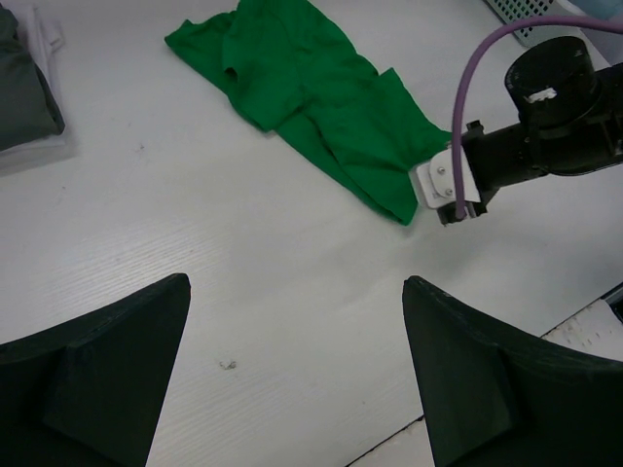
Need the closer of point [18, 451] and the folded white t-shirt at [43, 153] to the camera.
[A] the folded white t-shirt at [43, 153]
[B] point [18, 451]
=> B
